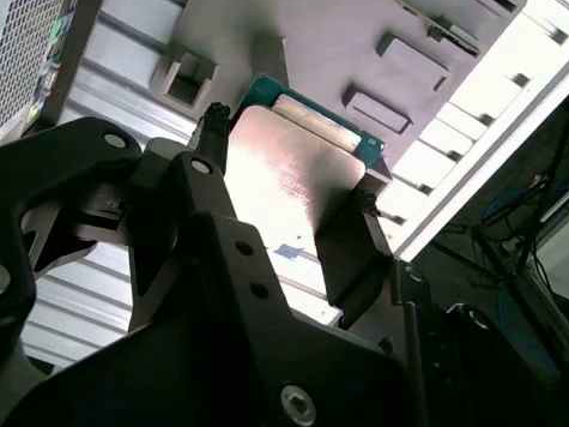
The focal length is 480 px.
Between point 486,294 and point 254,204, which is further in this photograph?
point 486,294

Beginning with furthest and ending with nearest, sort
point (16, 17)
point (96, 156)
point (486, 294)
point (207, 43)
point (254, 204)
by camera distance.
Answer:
1. point (486, 294)
2. point (207, 43)
3. point (16, 17)
4. point (254, 204)
5. point (96, 156)

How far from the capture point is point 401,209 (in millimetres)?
464

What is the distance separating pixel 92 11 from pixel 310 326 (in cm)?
32.7

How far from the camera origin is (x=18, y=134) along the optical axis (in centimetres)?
33.0

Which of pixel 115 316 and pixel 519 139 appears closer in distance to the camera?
pixel 519 139

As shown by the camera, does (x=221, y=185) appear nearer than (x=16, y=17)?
Yes

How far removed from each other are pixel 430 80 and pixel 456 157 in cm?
9.0

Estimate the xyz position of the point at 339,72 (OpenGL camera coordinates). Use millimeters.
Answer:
(43, 111, -377)

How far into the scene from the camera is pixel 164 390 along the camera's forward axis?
0.064 metres

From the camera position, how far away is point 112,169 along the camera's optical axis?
0.097 metres

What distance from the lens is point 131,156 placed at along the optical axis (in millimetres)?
103

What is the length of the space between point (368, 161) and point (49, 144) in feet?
0.296

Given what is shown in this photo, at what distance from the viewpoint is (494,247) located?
4.672 feet

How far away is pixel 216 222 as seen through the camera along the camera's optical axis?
0.088 m

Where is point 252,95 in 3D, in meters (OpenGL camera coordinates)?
(-0.009, 0.033, -0.132)

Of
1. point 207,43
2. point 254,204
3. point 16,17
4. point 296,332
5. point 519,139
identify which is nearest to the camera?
point 296,332

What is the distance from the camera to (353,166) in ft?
0.489

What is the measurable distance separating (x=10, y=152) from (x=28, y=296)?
3.5cm

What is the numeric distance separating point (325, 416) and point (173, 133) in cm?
36.9

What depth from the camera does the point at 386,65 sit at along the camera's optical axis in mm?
376

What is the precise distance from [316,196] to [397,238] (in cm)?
34.5

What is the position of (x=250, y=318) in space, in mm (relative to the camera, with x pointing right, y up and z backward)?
(-5, -16, -71)
